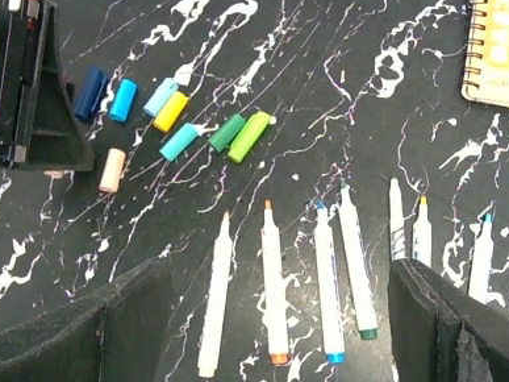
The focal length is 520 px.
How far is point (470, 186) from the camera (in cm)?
37.6
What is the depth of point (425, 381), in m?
0.109
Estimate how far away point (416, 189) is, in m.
0.377
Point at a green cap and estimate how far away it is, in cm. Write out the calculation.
Position in the image: (234, 124)
Opposite edges: (213, 147), (242, 117)
Apparent size = sqrt((242 - 213)^2 + (147 - 117)^2) = 42 px
Physical size: about 3.1 cm
Depth = focal length * physical size / apparent size = 520 * 3.1 / 42 = 38.4 cm
